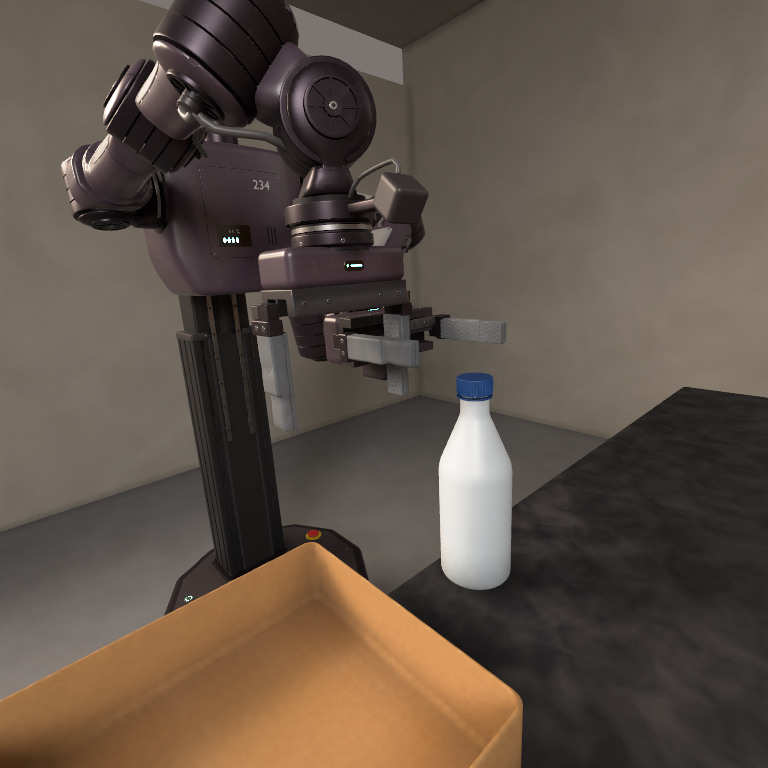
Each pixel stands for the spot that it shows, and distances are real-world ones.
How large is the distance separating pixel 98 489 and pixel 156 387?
57.4 cm

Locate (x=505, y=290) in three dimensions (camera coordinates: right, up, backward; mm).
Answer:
(804, 619, -2876)

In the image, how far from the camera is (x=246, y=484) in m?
1.137

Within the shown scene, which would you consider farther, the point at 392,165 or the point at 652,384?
the point at 392,165

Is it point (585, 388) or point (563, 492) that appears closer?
point (563, 492)

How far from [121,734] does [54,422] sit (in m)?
2.201

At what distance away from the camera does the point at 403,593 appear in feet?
1.347

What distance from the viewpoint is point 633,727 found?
0.282 metres

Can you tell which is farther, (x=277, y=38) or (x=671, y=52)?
(x=671, y=52)

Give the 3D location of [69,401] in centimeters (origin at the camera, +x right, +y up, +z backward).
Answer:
(-148.4, -8.3, -205.0)

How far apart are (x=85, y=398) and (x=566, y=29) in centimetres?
308.5

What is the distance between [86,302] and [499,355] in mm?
2411

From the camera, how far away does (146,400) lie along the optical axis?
2273 mm

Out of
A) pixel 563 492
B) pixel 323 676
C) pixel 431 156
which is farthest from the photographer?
pixel 431 156

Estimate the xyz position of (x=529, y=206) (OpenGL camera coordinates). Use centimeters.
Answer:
(88.2, 107.6, -263.5)

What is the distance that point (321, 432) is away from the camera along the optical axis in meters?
2.949

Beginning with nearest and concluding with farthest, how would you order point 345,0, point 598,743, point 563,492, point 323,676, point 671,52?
point 598,743 → point 323,676 → point 563,492 → point 671,52 → point 345,0

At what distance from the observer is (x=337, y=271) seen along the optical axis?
0.319 meters

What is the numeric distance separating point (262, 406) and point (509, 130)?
2434 millimetres

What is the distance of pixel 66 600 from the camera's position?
149.7cm

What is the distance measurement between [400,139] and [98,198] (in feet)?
9.652

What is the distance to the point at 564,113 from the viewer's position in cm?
237.9

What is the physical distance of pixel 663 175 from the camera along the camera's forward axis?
2.106 metres
